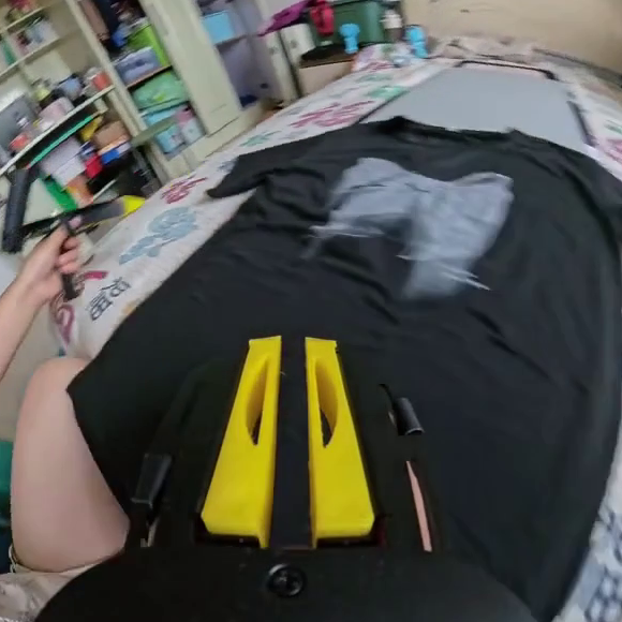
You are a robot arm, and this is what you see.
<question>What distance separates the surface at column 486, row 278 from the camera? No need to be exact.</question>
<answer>29 centimeters</answer>
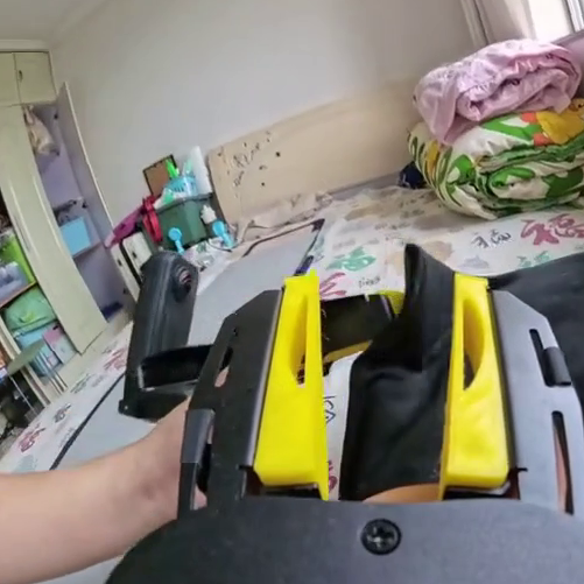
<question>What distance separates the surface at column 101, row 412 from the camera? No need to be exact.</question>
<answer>83 centimeters</answer>
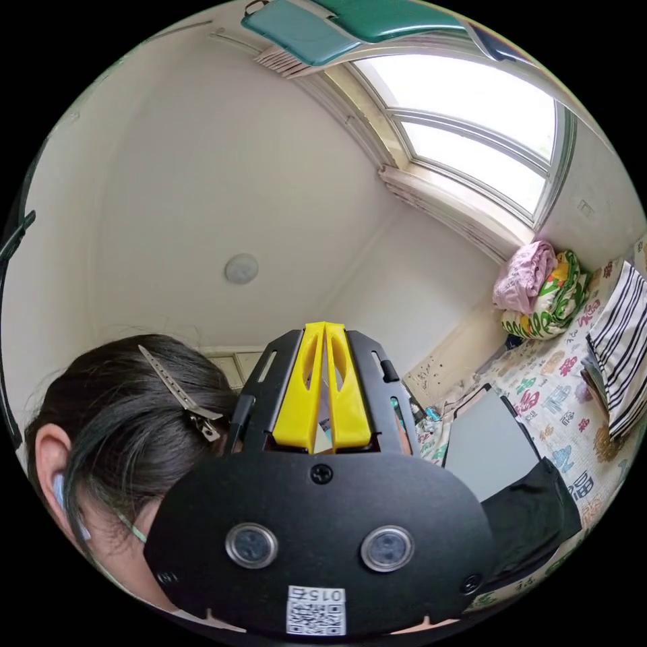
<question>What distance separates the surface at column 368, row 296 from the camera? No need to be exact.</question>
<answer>322 centimeters</answer>
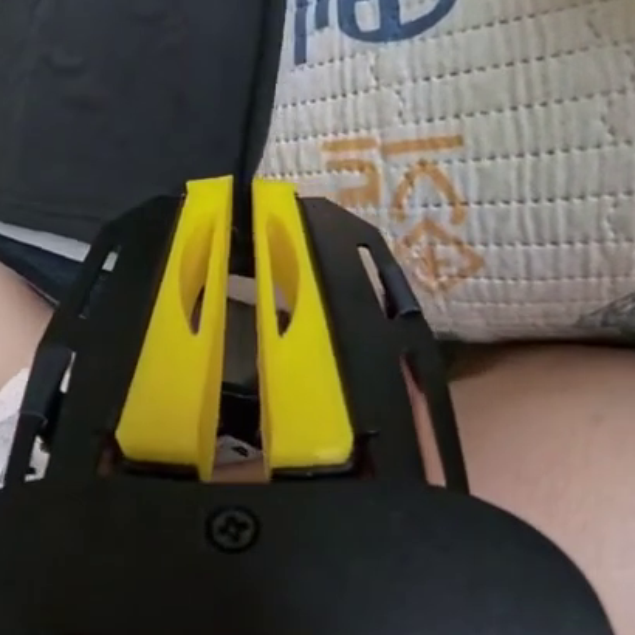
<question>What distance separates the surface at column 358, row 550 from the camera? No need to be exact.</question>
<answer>5 centimeters</answer>
